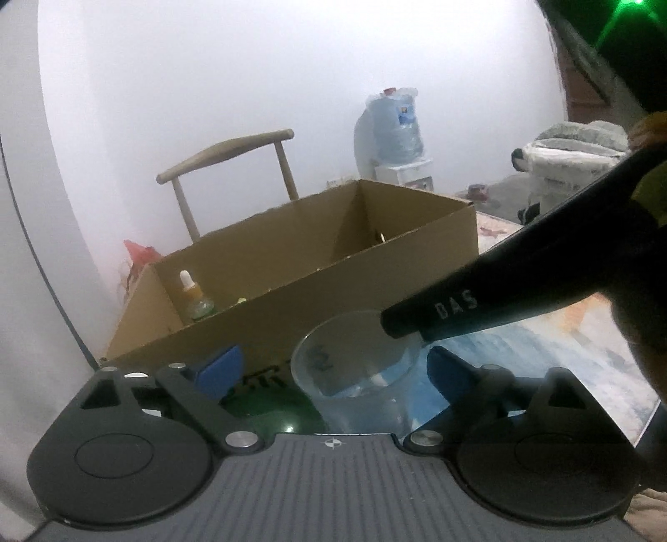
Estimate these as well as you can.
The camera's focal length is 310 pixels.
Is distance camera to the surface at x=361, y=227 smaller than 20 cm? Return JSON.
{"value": false}
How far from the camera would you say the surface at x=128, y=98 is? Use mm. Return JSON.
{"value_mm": 1119}
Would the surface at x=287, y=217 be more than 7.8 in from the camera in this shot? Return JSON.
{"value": true}
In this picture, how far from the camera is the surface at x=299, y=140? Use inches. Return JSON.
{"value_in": 60.2}
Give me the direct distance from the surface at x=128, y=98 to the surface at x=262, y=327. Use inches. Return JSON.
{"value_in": 64.8}
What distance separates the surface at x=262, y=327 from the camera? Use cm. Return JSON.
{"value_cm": 19.2}
